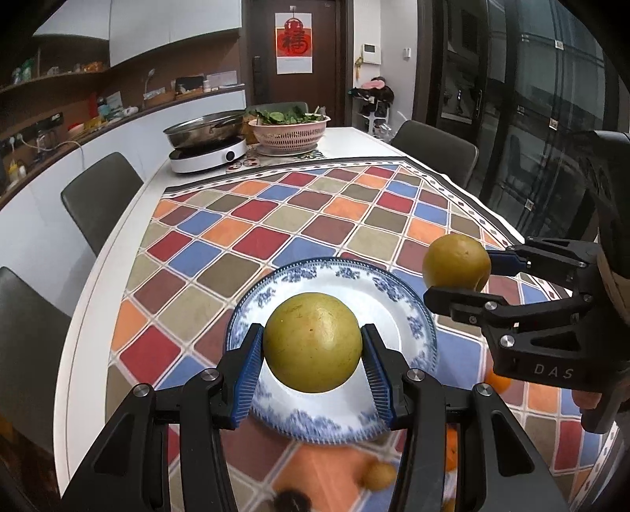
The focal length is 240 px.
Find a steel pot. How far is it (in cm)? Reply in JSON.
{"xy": [213, 128], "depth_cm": 52.4}
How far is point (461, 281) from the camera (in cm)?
12.6
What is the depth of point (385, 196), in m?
0.472
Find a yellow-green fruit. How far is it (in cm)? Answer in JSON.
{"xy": [311, 336], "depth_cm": 9.3}
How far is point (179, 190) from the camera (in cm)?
53.6
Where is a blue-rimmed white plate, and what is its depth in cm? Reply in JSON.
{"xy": [340, 414], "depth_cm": 18.0}
